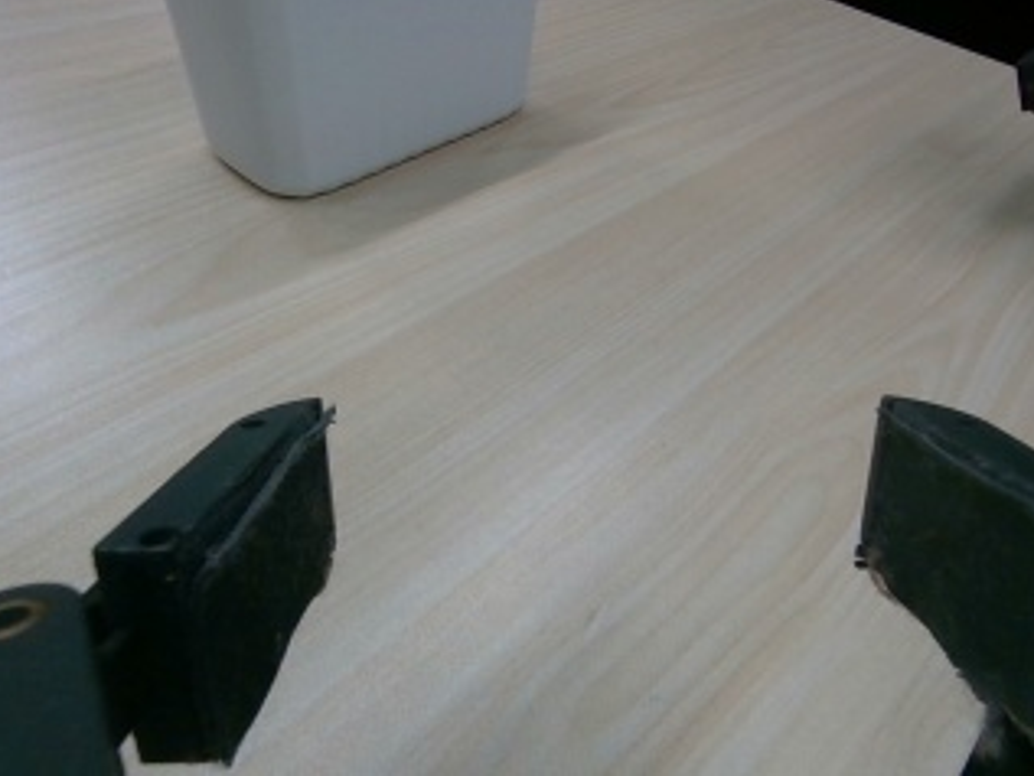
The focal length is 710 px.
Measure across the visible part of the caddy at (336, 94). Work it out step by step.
Actual size ≈ 14.1 cm
Endpoints: (194, 94), (523, 94)
Size in pixels = 523 − 194 = 329 px
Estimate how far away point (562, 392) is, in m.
0.223
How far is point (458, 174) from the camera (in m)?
0.304
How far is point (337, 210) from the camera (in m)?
0.276
